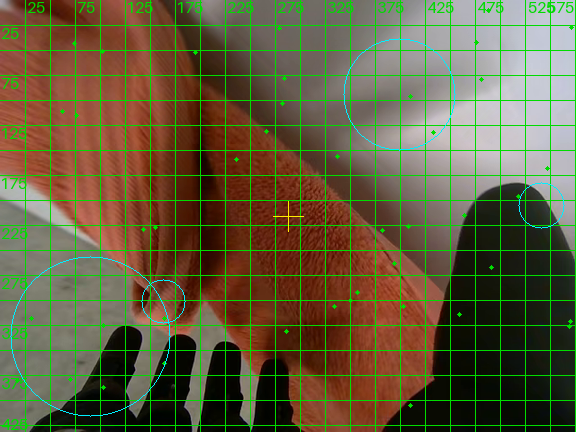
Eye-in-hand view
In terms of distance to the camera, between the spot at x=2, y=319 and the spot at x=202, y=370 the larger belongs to the spot at x=202, y=370.
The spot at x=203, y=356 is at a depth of 0.653 metres.
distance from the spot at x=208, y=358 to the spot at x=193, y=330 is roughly 0.059 metres
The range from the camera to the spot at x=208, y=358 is 0.657 metres.
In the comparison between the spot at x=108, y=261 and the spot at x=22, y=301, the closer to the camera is the spot at x=22, y=301.
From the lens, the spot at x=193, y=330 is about 0.655 metres away.
